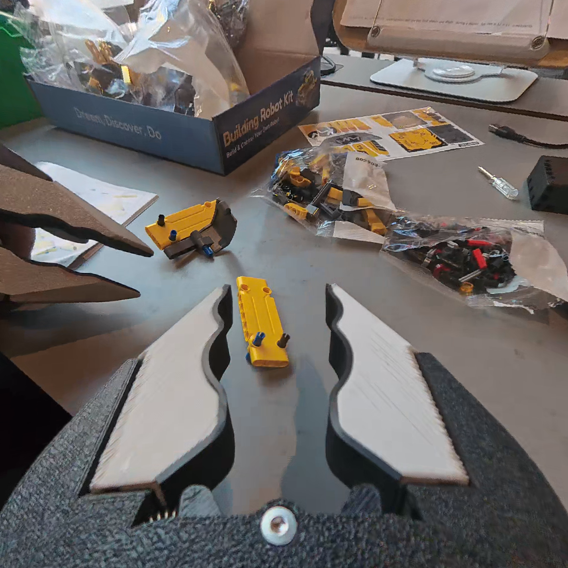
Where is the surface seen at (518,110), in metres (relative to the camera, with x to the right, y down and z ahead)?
(0.319, -0.228, 0.471)

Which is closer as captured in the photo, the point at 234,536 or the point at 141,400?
the point at 234,536

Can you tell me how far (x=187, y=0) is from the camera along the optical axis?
380mm

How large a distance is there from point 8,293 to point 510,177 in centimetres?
42.7

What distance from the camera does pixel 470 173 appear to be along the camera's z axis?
13.90 inches

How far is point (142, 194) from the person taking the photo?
346mm

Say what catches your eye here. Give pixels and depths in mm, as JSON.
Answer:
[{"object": "grey table", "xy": [520, 393], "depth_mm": 174}]

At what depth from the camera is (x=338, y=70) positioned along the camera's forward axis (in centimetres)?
63.8

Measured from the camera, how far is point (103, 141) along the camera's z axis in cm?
45.1

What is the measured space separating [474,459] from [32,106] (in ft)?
2.23

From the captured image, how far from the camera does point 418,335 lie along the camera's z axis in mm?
206

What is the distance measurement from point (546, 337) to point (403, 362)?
172mm

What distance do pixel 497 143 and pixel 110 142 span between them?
18.82 inches

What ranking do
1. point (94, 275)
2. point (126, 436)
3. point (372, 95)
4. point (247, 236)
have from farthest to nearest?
point (372, 95)
point (247, 236)
point (94, 275)
point (126, 436)

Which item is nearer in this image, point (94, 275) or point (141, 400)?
point (141, 400)

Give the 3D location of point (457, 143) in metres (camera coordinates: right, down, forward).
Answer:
(0.204, -0.159, 0.402)

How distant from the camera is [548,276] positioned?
0.21 metres

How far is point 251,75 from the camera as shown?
528 mm
